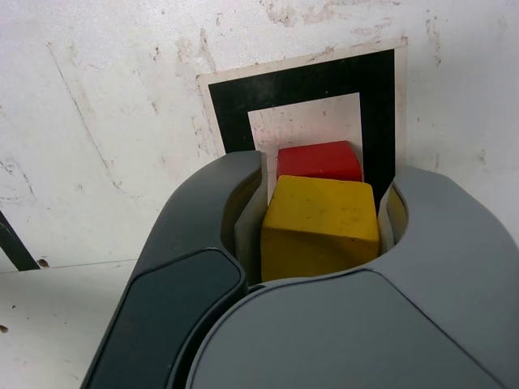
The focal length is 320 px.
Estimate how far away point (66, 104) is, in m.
0.186
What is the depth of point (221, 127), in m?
0.186
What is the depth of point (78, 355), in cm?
30.3
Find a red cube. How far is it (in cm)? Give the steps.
Pixel: (332, 160)
Opposite edges: (278, 158), (358, 161)
Size in pixels = √((358 − 278)² + (161 − 158)²) = 80 px
Physical size ≈ 4.2 cm
Distance = focal length × physical size ÷ size in pixels = 320 × 4.2 ÷ 80 = 16.8 cm
